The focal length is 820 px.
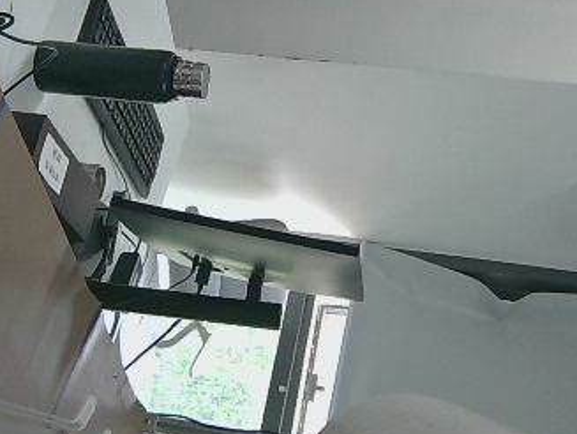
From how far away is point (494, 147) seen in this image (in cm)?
254.9

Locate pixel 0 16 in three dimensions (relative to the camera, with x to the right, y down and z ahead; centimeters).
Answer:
(-29.1, -20.3, 80.8)

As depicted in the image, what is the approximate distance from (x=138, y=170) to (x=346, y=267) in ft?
1.777

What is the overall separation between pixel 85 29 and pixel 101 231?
30.8 cm

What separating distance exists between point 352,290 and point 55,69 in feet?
1.777

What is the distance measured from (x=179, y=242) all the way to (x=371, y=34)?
1452 millimetres

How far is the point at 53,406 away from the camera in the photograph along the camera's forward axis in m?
1.006

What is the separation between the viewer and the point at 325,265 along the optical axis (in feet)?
3.504

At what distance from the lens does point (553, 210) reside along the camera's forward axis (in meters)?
2.759

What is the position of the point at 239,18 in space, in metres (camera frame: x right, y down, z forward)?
(-0.150, -0.604, 2.467)

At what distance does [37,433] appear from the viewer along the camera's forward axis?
1.996ft

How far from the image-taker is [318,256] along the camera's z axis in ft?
3.351

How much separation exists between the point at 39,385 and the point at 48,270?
0.453 ft

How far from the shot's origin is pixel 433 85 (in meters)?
2.369

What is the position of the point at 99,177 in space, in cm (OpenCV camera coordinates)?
(-28.0, -5.9, 120.1)

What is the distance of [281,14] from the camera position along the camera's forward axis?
2469 millimetres

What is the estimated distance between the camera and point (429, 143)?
258.4 centimetres
